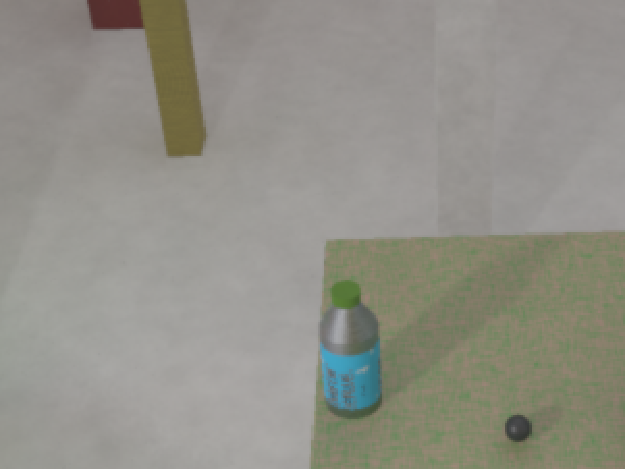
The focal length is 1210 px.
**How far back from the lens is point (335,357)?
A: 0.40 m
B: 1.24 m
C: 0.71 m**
B

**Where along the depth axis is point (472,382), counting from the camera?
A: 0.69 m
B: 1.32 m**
B

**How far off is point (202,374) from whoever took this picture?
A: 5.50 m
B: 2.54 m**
B

